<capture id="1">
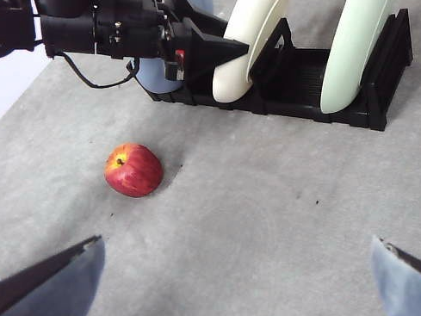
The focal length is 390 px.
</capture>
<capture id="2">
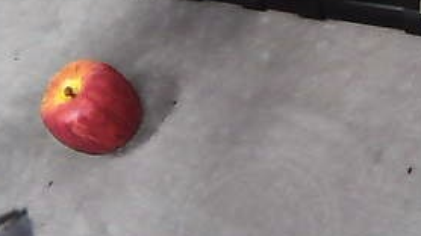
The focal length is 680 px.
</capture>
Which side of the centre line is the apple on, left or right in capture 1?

left

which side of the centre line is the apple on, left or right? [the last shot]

left

